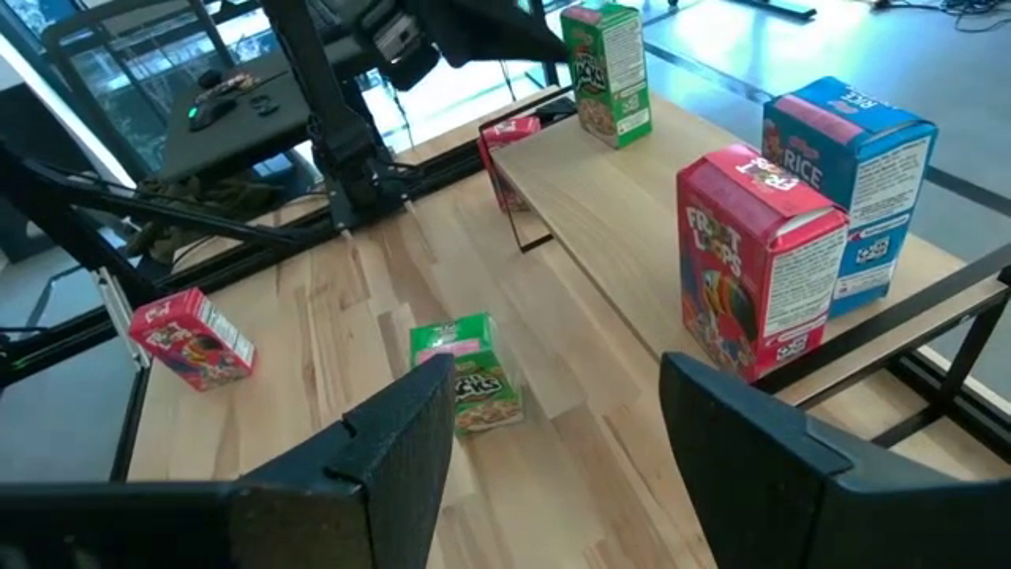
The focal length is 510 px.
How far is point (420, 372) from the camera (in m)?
0.095
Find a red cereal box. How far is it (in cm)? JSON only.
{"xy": [759, 261], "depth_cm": 22.1}
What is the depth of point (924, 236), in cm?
158.4
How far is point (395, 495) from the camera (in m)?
0.070
